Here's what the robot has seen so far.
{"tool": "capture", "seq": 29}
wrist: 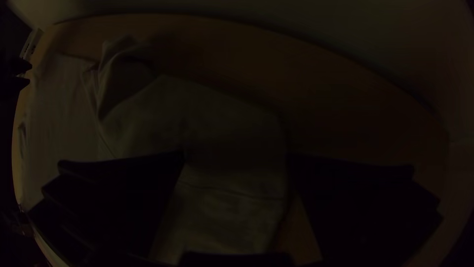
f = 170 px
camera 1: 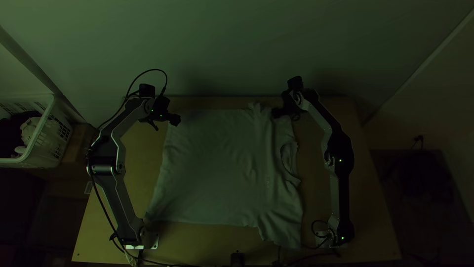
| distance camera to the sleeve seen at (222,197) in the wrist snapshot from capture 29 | 4.5 in |
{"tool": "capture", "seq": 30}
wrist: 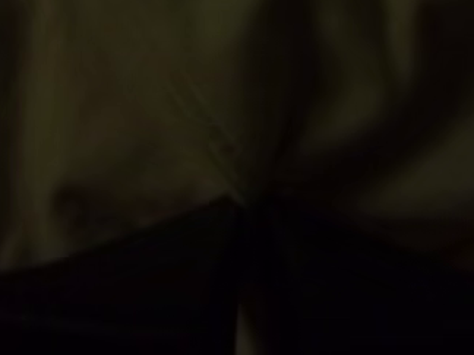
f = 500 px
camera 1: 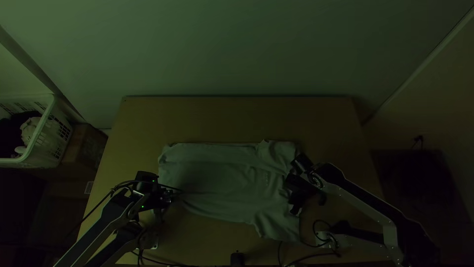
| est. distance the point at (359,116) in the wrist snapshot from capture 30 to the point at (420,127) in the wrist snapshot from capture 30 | 0.6 in |
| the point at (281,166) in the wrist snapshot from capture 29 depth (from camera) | 4.7 in |
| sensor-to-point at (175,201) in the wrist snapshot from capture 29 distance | 4.5 in |
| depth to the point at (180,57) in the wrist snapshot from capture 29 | 5.8 in |
